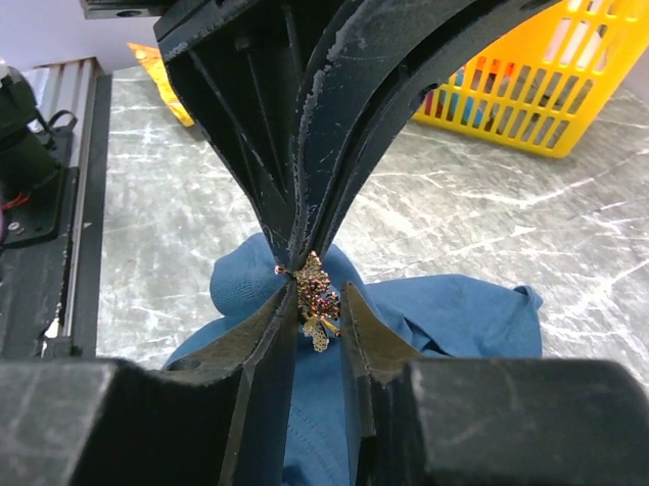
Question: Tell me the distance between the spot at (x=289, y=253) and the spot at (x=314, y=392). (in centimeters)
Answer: 8.0 centimeters.

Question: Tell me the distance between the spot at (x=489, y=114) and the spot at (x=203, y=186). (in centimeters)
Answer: 33.9 centimeters.

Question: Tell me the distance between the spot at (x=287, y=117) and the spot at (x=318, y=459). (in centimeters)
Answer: 13.9 centimeters.

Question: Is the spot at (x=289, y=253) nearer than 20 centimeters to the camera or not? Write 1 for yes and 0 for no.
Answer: 1

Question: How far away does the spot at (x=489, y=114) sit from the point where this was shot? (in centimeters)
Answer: 45.5 centimeters.

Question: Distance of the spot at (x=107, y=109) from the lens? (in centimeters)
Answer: 57.9 centimeters.

